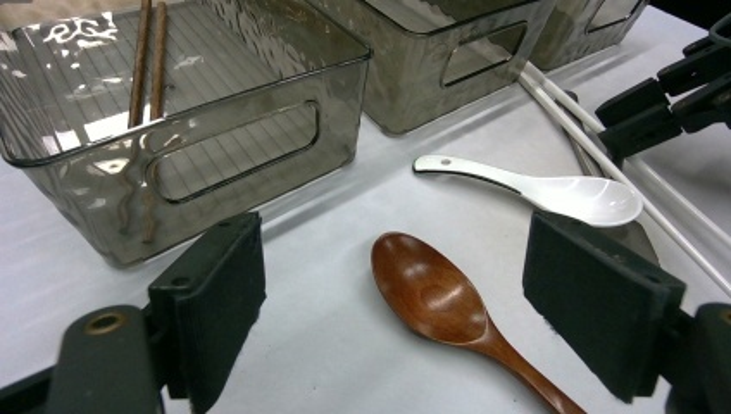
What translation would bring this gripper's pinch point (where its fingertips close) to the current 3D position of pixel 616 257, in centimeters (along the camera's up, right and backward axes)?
(-0.2, 4.0, 4.0)

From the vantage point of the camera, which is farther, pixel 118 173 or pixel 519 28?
pixel 519 28

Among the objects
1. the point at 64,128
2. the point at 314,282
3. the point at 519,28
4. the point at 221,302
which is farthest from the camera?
the point at 519,28

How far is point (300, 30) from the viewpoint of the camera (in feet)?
0.767

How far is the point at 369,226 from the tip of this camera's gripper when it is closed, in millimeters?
103

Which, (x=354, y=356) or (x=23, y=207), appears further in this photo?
(x=23, y=207)

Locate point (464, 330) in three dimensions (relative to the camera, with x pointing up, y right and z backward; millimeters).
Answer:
(-56, 46, -171)

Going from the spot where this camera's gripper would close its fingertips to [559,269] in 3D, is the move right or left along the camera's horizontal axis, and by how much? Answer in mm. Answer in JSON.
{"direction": "right", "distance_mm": 35}

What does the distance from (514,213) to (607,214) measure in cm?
5.2

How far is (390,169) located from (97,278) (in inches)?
6.73

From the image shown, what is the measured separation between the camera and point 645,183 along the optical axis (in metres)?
0.267

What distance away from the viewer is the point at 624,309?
69 mm

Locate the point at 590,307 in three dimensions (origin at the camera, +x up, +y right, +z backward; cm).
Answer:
(-2.1, 4.7, -7.8)

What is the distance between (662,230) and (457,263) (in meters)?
0.146

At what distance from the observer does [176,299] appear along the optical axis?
62 millimetres

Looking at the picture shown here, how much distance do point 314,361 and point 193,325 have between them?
114 millimetres

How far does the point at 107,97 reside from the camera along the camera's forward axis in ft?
0.843

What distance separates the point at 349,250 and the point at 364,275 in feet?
0.055

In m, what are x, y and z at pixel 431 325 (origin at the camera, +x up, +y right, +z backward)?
(-0.054, 0.031, -0.172)

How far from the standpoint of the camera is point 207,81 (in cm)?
27.8

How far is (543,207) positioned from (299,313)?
0.516 ft

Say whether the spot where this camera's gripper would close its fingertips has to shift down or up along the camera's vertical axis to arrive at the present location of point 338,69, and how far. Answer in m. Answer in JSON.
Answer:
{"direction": "up", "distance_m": 0.073}

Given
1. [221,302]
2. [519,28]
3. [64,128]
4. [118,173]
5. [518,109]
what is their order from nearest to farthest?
[221,302]
[118,173]
[64,128]
[519,28]
[518,109]

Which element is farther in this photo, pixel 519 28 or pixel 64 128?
pixel 519 28

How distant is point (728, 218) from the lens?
254 millimetres

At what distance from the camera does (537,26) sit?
27.7 cm

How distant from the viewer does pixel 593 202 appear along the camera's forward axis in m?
0.227
